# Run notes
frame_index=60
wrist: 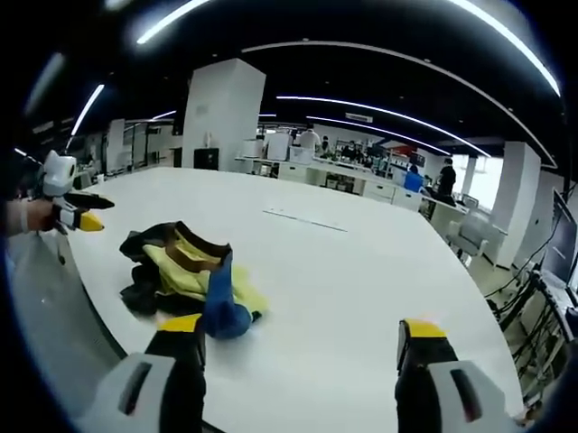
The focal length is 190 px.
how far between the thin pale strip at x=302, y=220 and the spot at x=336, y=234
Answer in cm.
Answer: 12.1
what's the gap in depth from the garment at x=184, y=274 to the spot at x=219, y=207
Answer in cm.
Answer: 39.0
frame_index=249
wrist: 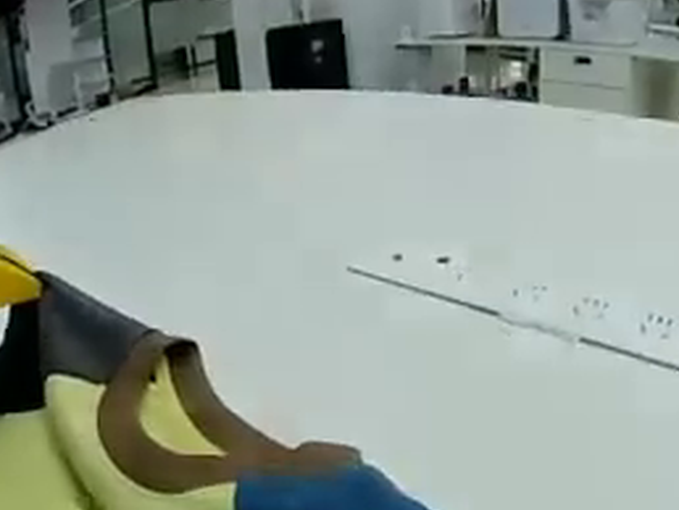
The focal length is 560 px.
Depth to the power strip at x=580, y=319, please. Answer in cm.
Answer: 29.7
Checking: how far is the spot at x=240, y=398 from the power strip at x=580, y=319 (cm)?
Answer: 19.5
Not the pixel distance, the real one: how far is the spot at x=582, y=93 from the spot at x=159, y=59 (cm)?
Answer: 468.9
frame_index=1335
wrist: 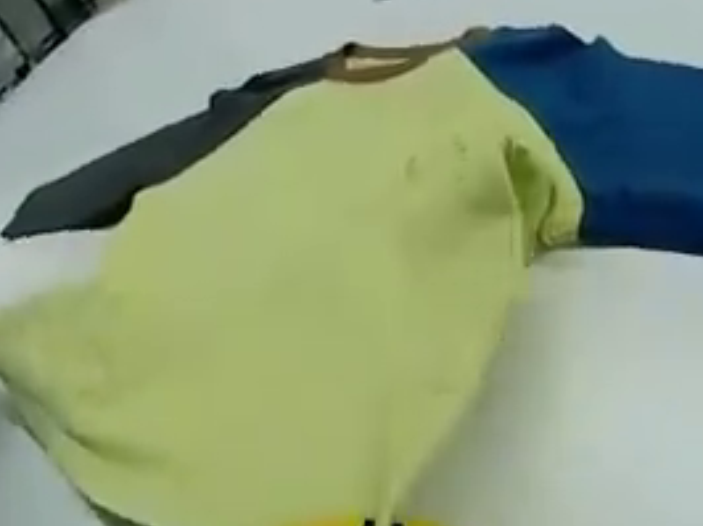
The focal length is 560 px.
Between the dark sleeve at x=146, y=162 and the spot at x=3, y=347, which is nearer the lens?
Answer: spot at x=3, y=347
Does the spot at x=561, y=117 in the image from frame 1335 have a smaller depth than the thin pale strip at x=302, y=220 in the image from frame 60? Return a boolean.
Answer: true
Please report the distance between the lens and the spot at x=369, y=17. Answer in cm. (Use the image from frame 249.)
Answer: 277.3
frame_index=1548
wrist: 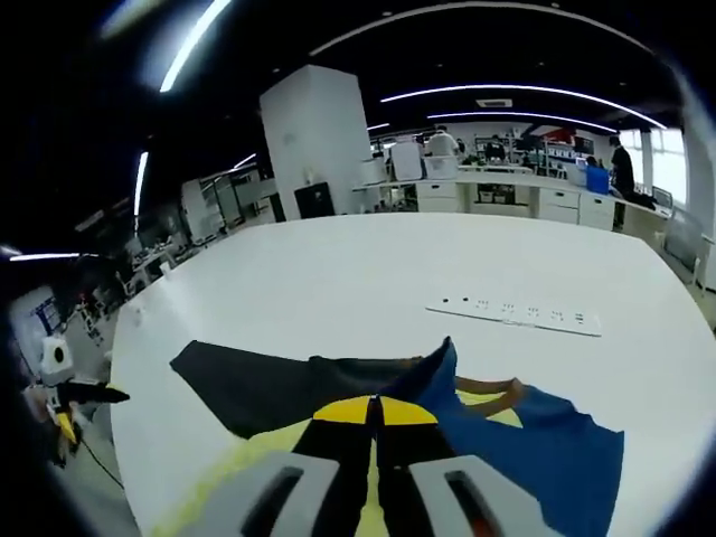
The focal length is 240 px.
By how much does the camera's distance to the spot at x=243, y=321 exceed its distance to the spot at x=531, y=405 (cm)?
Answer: 26.1
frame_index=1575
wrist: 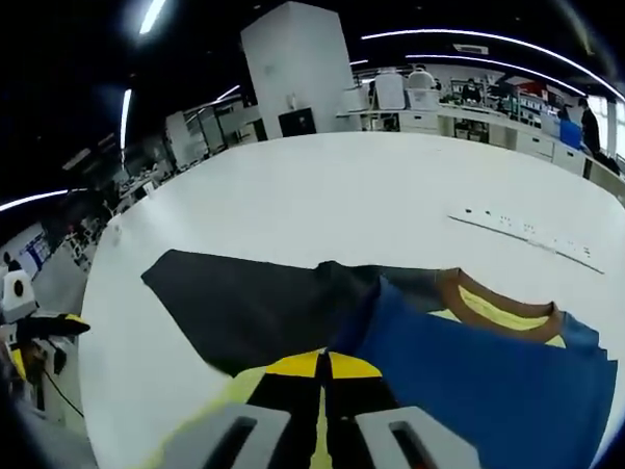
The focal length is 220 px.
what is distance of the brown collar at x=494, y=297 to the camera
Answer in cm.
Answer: 14.2
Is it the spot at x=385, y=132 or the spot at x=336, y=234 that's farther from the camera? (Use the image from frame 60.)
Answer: spot at x=385, y=132
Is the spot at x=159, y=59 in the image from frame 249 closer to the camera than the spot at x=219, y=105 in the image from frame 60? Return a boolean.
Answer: false
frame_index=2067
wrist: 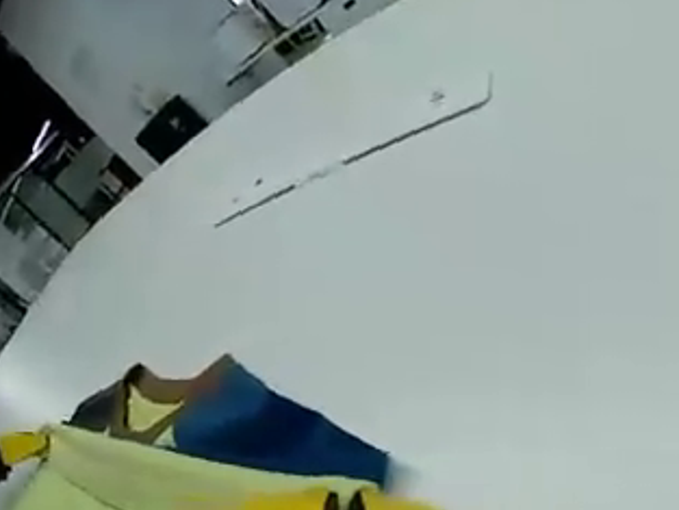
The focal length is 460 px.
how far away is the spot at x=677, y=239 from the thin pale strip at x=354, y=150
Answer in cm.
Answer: 25.9
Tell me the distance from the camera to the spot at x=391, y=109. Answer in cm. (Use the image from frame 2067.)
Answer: 36.4
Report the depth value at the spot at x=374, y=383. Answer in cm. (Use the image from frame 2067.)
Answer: 17.2
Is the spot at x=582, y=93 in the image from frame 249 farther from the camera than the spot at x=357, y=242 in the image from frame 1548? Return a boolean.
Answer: true
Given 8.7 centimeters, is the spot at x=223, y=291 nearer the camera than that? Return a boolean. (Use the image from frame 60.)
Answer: false
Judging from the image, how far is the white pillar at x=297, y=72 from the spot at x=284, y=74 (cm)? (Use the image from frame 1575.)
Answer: 17.4
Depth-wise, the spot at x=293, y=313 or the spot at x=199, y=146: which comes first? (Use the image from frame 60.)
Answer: spot at x=293, y=313
